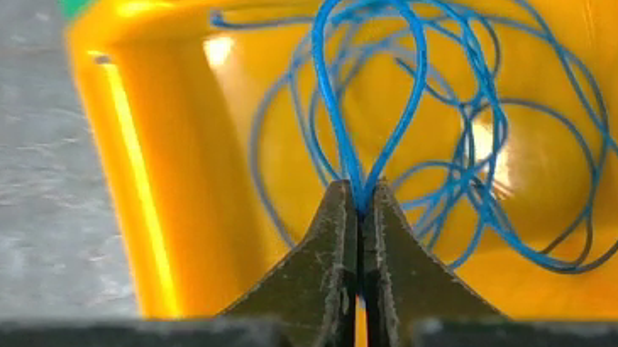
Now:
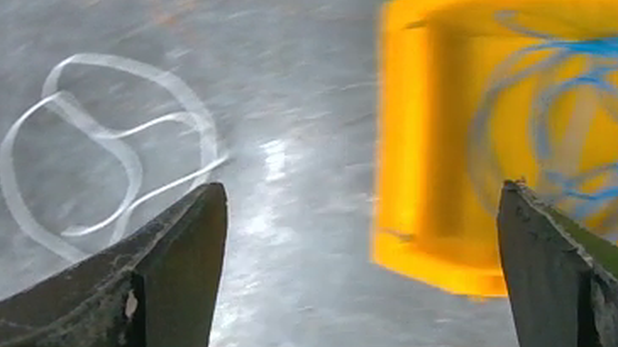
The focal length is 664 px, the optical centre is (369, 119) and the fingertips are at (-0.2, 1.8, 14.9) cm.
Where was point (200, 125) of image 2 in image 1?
out of view
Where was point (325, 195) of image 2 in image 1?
[94, 282]
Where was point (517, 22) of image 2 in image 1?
[236, 20]
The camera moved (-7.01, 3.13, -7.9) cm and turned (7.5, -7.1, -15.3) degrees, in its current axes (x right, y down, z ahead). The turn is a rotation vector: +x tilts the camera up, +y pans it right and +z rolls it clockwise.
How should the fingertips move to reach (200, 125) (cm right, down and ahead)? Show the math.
Same point in image 1: out of view, so can't triangulate
Estimated depth ≈ 35.3 cm
Right of the camera = (x − centre x) × depth / focal length = (200 − 369) × 35.3 / 664 = -9.0 cm
Down from the camera = (y − centre y) × depth / focal length = (125 − 119) × 35.3 / 664 = 0.3 cm
From the fingertips = (right, down, depth) − fingertips = (-9.0, 0.3, 35.3) − (-0.2, 1.8, 14.9) = (-8.8, -1.5, 20.4) cm
Would the fingertips close on that exact spot? no
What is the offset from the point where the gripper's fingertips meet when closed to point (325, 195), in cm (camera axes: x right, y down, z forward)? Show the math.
Same point in image 1: (94, 282)
Lens distortion: small
Corrected for the turn = (94, 282) rotated by (-7.5, 7.1, 15.3) degrees = (134, 299)
Parallax in x = 134 − 325 = -191 px
Pixels from centre = 134 − 369 = -235 px
Depth = (focal length × move right − pixels from centre × move ahead) / parallax = (664 × (-7.01) − (-235) × (-7.9)) / (-191) = (-4654.64 − 1856.5) / (-191) = -6511.14 / (-191) = 34.1 cm
Right of the camera = (x − centre x) × depth / focal length = (325 − 369) × 34.1 / 664 = -2.3 cm
Down from the camera = (y − centre y) × depth / focal length = (195 − 119) × 34.1 / 664 = 3.9 cm
From the fingertips = (right, down, depth) − fingertips = (-2.3, 3.9, 34.1) − (-0.2, 1.8, 14.9) = (-2.1, 2.1, 19.2) cm
Would the fingertips close on that exact spot? no
